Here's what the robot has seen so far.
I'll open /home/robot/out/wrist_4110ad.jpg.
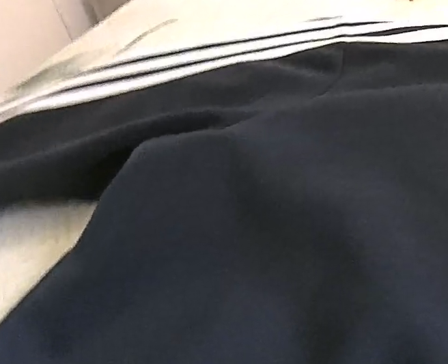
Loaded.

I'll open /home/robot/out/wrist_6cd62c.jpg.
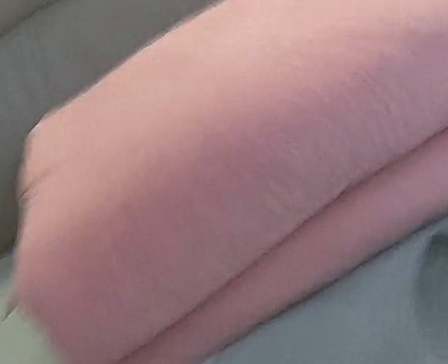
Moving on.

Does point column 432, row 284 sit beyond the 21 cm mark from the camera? yes
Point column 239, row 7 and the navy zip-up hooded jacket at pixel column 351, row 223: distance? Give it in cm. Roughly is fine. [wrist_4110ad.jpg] ~37 cm
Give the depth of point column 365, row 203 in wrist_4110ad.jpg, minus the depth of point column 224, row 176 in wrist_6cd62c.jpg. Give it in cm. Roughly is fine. -15 cm
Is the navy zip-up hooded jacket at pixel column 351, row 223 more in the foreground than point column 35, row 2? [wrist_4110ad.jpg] yes
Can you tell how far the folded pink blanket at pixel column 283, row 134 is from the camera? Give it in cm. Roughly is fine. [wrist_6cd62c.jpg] ~35 cm
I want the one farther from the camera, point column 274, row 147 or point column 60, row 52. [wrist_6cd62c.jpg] point column 60, row 52
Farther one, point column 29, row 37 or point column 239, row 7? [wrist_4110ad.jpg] point column 29, row 37
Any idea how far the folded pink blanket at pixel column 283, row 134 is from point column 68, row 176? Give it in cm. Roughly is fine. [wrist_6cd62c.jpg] ~19 cm
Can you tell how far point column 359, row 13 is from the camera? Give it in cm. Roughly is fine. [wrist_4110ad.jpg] ~42 cm
